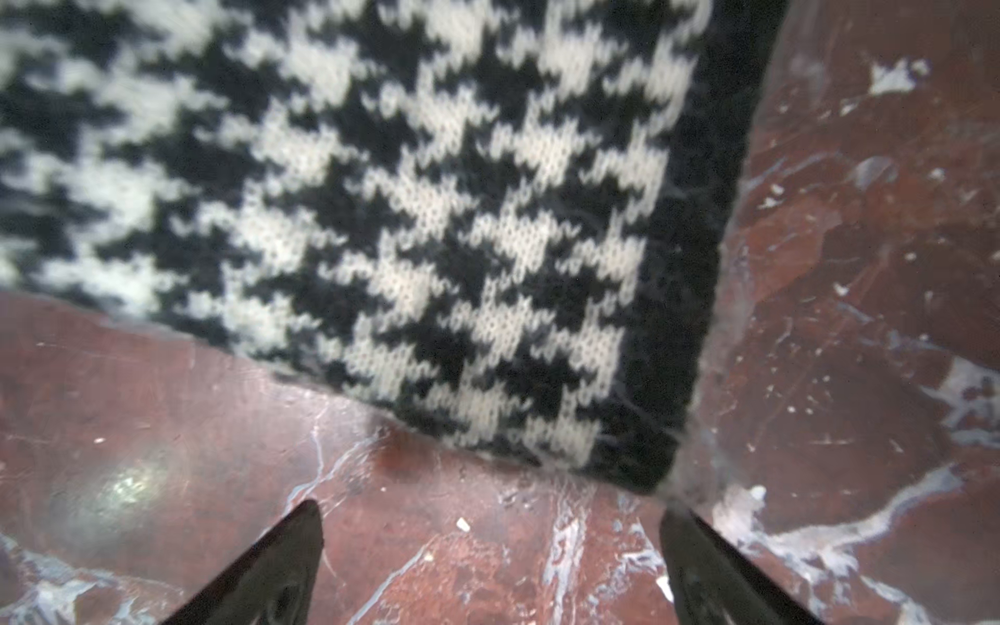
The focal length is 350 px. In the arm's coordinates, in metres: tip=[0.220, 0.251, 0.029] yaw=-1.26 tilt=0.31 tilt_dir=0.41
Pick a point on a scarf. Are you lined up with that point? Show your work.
Scarf: pixel (433, 216)
Going straight down, the gripper lands at: (492, 467)
Error right in the picture ~ -0.016 m
Error up in the picture ~ 0.074 m
Picture right, in the arm's axes = (cos(yaw), sin(yaw)) = (cos(-1.26), sin(-1.26)) = (0.306, -0.952)
Picture up, in the arm's axes = (-sin(yaw), cos(yaw)) = (0.952, 0.306)
Move = error right * picture right + error up * picture up = -0.016 * (0.306, -0.952) + 0.074 * (0.952, 0.306) = (0.066, 0.038) m
New position = tip + move = (0.220, 0.251) + (0.066, 0.038) = (0.286, 0.289) m
Distance to move = sqrt(0.066**2 + 0.038**2) = 0.076 m
Lined up (within 0.02 m)? 0.076 >= 0.02, so no
